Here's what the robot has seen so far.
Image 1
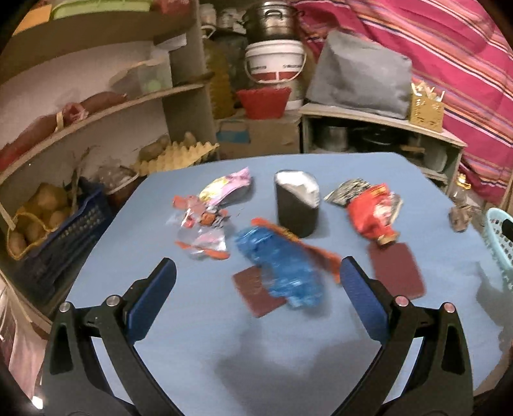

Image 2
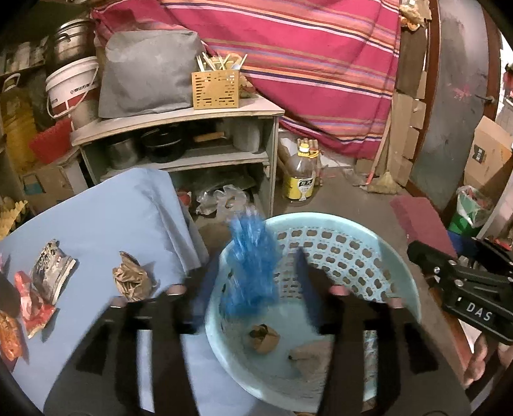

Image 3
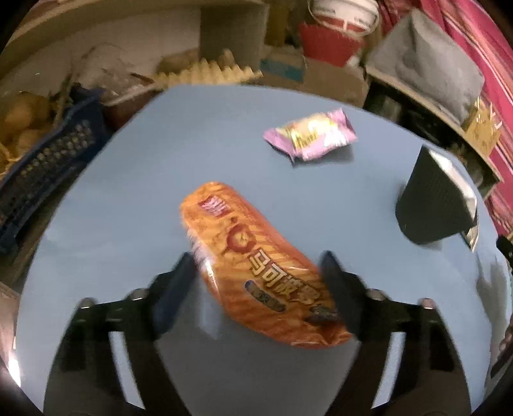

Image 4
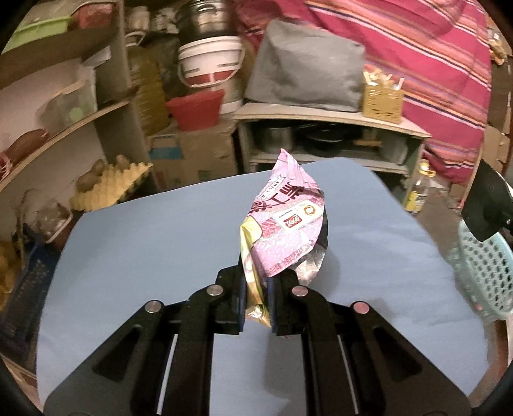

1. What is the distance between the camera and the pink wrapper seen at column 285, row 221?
9.9 cm
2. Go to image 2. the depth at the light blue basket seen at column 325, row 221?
26.8 cm
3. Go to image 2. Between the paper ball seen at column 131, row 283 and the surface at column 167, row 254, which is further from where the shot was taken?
The surface at column 167, row 254
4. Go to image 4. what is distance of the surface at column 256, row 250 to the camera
9.6 cm
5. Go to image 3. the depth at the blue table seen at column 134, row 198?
14.5 cm
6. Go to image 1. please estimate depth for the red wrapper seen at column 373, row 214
22.5 cm
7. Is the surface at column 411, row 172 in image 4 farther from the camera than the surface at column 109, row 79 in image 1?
Yes
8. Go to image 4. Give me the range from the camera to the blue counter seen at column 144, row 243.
29.7 cm
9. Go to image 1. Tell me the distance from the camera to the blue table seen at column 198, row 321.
17.9 cm
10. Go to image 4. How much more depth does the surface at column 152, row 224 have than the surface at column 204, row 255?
5.6 cm
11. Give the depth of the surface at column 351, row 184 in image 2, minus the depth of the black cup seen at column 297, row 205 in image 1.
104.5 cm
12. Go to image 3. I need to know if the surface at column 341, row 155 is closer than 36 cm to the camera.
Yes
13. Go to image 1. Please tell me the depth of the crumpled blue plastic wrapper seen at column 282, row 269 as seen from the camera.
15.4 cm
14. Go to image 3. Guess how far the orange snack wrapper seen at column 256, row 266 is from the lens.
10.9 cm
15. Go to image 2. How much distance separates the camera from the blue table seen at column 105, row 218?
27.2 cm
